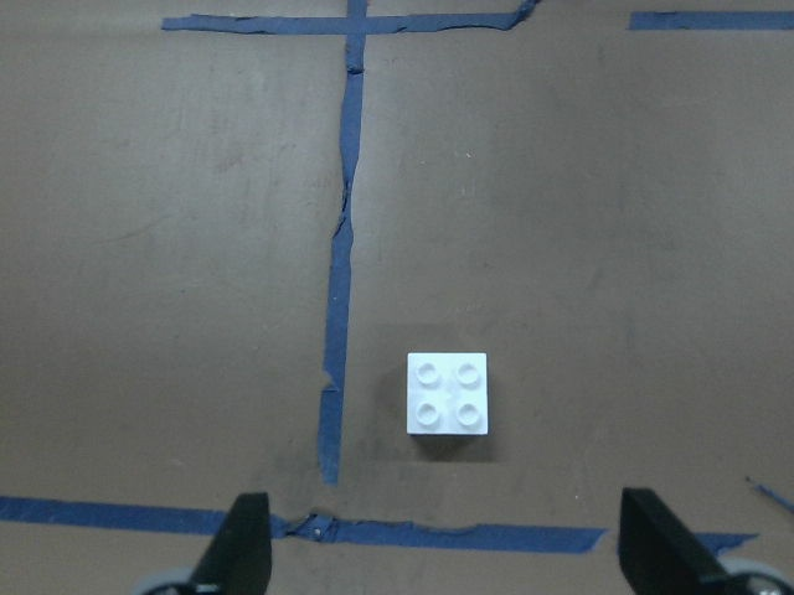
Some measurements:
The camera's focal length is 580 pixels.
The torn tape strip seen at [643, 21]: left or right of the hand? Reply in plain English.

Pretty sure it's right.

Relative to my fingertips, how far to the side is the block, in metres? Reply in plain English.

It's 0.007 metres to the right.

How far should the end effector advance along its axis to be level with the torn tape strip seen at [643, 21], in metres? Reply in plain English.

About 0.142 metres.

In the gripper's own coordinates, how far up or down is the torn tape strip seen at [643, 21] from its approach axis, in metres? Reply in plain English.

It's 0.178 metres up in the gripper's frame.

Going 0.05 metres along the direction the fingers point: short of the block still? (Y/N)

Y

